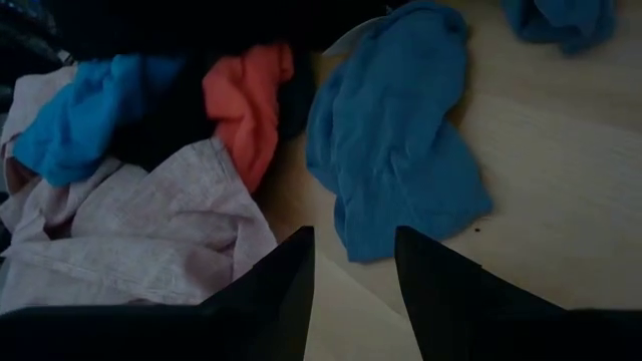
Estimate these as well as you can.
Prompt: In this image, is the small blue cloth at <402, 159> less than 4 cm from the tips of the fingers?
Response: no

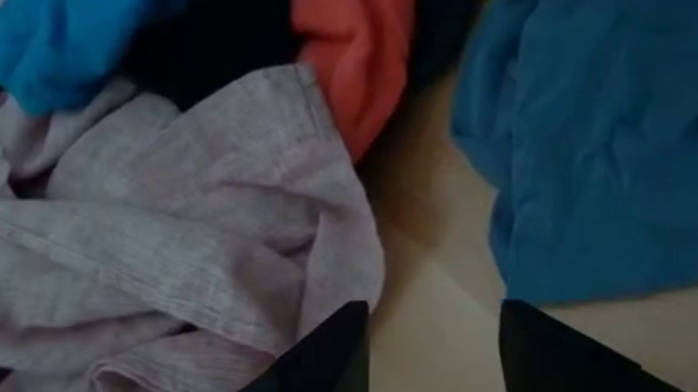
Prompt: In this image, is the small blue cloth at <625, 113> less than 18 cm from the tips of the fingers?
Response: yes

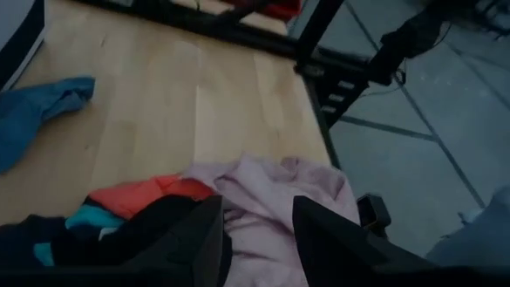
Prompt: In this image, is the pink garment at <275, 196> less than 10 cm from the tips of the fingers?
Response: no

